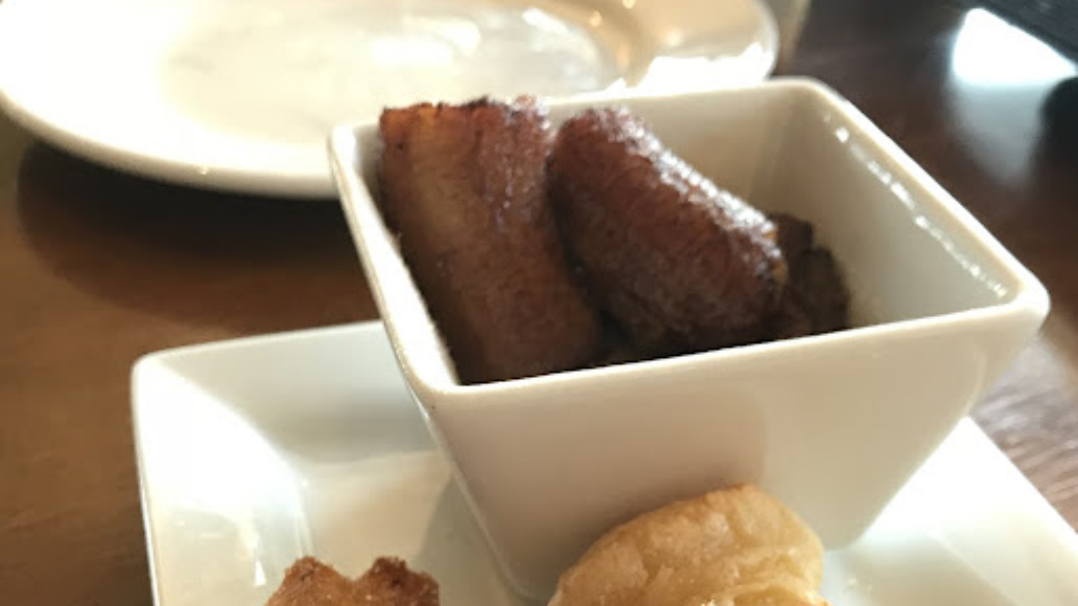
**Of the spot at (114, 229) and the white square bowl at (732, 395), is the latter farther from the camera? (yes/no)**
no

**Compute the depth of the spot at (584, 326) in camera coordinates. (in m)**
around 0.304 m

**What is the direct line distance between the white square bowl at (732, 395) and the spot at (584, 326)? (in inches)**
around 1.6 in

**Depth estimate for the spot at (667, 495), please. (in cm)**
around 28.8 cm

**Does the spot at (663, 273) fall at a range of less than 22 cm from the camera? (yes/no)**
no

